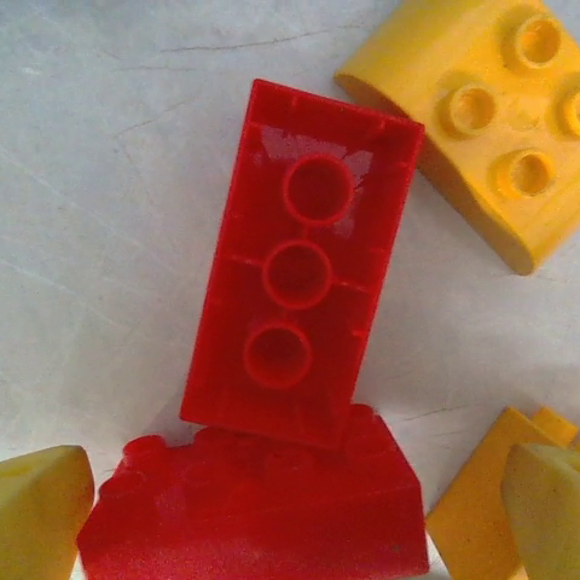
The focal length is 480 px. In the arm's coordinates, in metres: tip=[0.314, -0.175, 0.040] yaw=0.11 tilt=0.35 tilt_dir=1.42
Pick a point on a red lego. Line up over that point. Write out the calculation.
Red lego: pixel (225, 506)
Where the gripper would land: (296, 471)
Error right in the picture: about -0.014 m
Error up in the picture: about -0.003 m
Picture right, in the arm's axes = (cos(yaw), sin(yaw)) = (cos(0.11), sin(0.11)) = (0.994, 0.110)
Picture up, in the arm's axes = (-sin(yaw), cos(yaw)) = (-0.110, 0.994)
Move = error right * picture right + error up * picture up = -0.014 * (0.994, 0.110) + (-0.003) * (-0.110, 0.994) = (-0.014, -0.005) m
Target = tip + move = (0.314, -0.175) + (-0.014, -0.005) = (0.300, -0.180) m
Length of the move = sqrt((-0.014)^2 + (-0.005)^2) = 0.015 m
Lined up to begin with (within 0.02 m)? 0.015 < 0.02, so yes
